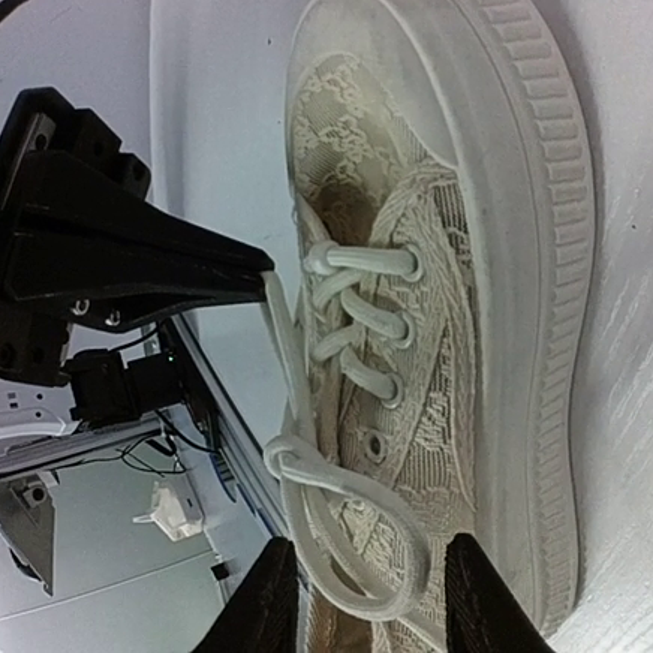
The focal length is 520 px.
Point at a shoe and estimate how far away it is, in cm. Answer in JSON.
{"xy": [438, 150], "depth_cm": 10.7}
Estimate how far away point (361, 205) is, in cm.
15.7
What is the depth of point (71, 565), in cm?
136.3
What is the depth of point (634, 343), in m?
0.125
